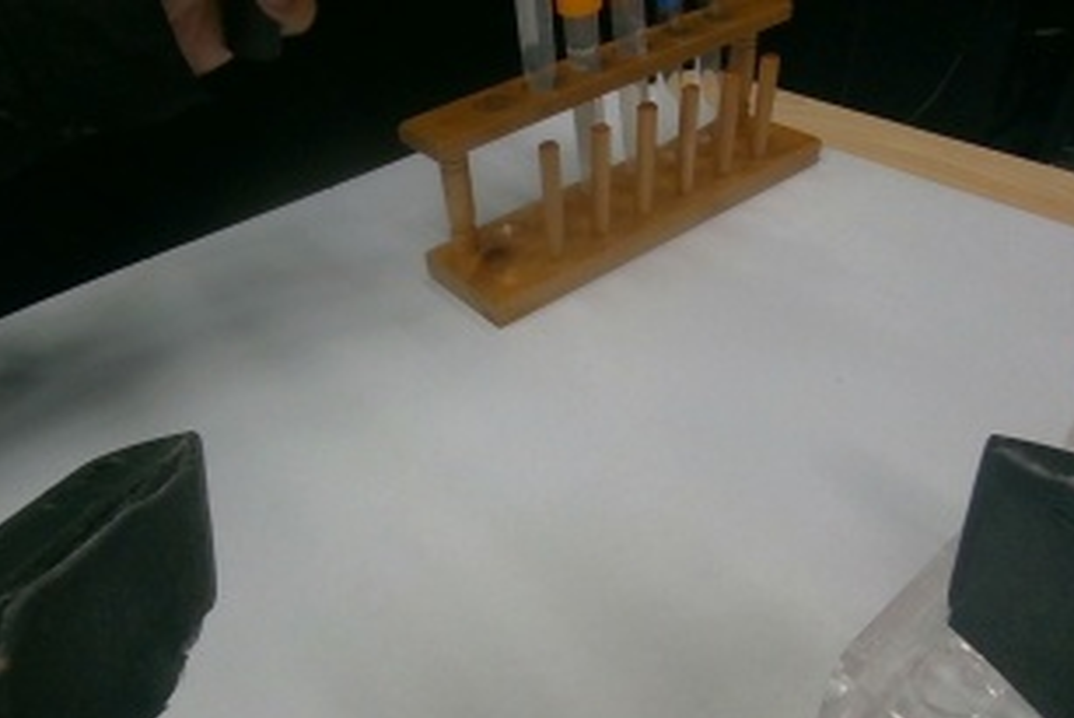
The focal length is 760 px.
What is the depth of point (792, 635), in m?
0.24
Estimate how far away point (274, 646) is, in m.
0.26
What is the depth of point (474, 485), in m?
0.30
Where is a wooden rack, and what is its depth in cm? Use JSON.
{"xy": [516, 260], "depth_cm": 38.9}
